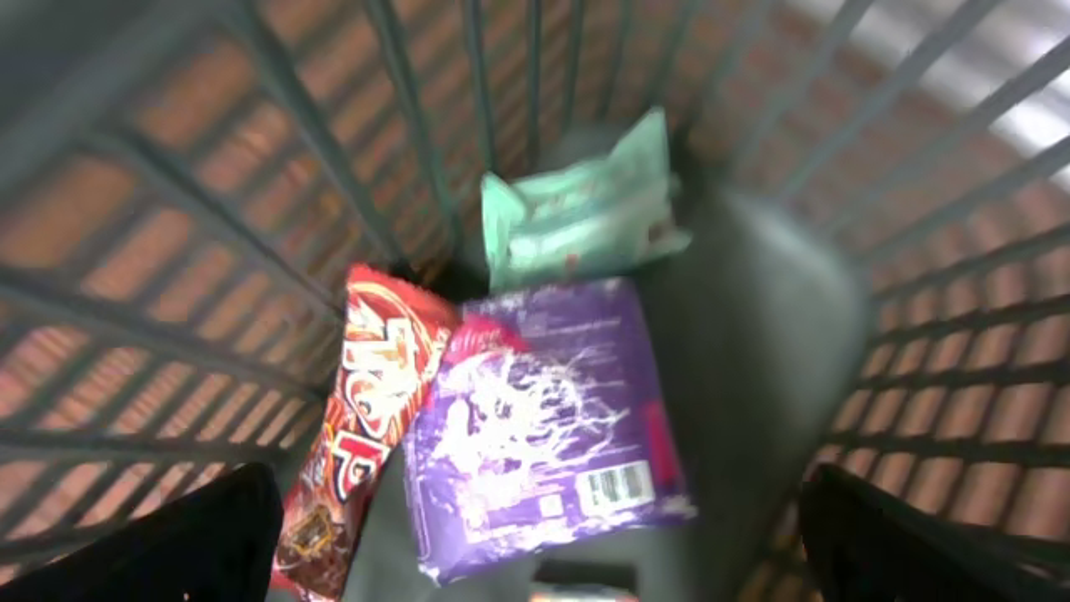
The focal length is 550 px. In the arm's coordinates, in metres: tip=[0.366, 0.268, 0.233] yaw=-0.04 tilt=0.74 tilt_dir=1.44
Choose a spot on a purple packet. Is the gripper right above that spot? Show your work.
Purple packet: pixel (544, 425)
Where the gripper would land: (506, 473)
Offset right in the picture ≈ 0.016 m
Offset up in the picture ≈ 0.021 m
Picture right, in the arm's axes = (cos(yaw), sin(yaw)) = (cos(-0.04), sin(-0.04)) = (0.999, -0.040)
Picture up, in the arm's axes = (-sin(yaw), cos(yaw)) = (0.040, 0.999)
Move = offset right × picture right + offset up × picture up = 0.016 × (0.999, -0.040) + 0.021 × (0.040, 0.999) = (0.017, 0.020) m
Target = tip + move = (0.366, 0.268) + (0.017, 0.020) = (0.383, 0.288) m
Distance to move = √(0.017² + 0.020²) = 0.026 m
Lined up (within 0.02 m)? 0.026 ≥ 0.02, so no
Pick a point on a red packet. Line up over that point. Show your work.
Red packet: pixel (361, 425)
Where the gripper would land: (506, 473)
Offset right in the picture ≈ -0.069 m
Offset up in the picture ≈ 0.020 m
Picture right, in the arm's axes = (cos(yaw), sin(yaw)) = (cos(-0.04), sin(-0.04)) = (0.999, -0.040)
Picture up, in the arm's axes = (-sin(yaw), cos(yaw)) = (0.040, 0.999)
Move = offset right × picture right + offset up × picture up = -0.069 × (0.999, -0.040) + 0.020 × (0.040, 0.999) = (-0.068, 0.023) m
Target = tip + move = (0.366, 0.268) + (-0.068, 0.023) = (0.298, 0.291) m
Distance to move = √((-0.068)² + 0.023²) = 0.072 m
Lined up before the move (within 0.02 m)? 0.072 ≥ 0.02, so no
